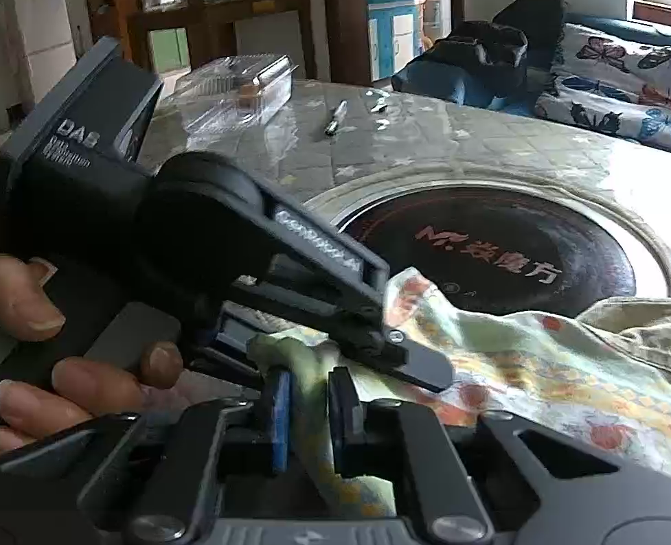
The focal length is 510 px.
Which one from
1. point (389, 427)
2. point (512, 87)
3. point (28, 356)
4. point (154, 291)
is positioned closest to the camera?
point (389, 427)

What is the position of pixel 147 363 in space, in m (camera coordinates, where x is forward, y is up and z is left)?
(0.159, -0.030, 0.062)

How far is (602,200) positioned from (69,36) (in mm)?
4601

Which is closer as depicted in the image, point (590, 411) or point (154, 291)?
point (154, 291)

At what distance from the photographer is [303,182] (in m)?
0.488

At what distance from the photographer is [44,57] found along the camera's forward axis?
3578mm

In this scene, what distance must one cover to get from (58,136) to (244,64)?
1.923ft

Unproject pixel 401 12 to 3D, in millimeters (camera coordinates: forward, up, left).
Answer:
(3326, 1863, -496)

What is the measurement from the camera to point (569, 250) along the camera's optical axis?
36.0cm

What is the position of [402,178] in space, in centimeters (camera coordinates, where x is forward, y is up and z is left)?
(48.3, 9.0, -6.4)

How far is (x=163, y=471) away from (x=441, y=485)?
0.132 feet

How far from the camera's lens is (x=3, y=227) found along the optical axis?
0.146 meters

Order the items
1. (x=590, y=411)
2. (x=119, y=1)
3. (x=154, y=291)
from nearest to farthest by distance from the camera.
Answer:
(x=154, y=291)
(x=590, y=411)
(x=119, y=1)

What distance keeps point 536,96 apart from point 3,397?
1868 mm

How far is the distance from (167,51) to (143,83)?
4.622 meters

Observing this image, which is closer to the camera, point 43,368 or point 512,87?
point 43,368

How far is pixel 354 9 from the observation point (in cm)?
264.3

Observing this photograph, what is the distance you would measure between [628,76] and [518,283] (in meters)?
1.679

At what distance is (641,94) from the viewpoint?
1509mm

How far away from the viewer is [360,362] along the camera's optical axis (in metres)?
0.201

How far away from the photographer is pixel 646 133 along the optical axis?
1420 millimetres

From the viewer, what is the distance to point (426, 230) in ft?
1.318

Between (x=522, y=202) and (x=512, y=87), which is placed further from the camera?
(x=512, y=87)
